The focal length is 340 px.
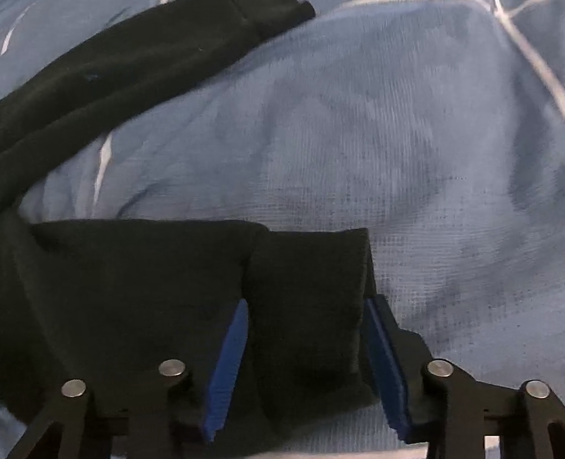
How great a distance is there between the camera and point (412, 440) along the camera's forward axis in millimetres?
65

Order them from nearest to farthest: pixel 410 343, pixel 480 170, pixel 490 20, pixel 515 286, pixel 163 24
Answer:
pixel 410 343 < pixel 515 286 < pixel 480 170 < pixel 490 20 < pixel 163 24

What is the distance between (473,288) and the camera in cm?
13.5

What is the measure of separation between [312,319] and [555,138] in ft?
0.541

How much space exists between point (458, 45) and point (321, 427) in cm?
23.9

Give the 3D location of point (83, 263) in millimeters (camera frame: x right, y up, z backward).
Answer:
(-115, -21, -174)

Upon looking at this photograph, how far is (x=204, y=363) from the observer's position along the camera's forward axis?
0.084 m

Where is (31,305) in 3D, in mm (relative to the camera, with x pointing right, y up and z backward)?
(-152, -48, -163)

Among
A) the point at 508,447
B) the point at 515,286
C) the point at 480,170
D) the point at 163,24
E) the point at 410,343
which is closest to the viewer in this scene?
the point at 508,447

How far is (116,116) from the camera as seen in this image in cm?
22.8

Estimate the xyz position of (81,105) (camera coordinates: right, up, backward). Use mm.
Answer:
(-167, 98, -233)

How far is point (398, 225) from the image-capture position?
0.515 ft

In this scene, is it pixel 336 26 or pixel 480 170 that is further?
pixel 336 26

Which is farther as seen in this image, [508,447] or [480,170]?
[480,170]

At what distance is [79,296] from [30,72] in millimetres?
299

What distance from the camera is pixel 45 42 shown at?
0.941 feet

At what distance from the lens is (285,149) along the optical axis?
18.5cm

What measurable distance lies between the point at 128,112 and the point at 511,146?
0.259 metres

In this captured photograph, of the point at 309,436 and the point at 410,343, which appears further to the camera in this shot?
the point at 309,436

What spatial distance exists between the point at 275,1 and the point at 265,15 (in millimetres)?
21

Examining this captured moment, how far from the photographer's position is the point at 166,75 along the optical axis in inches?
8.88

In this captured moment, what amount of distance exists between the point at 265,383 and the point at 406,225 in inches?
3.81

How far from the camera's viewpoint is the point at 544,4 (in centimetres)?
17.5
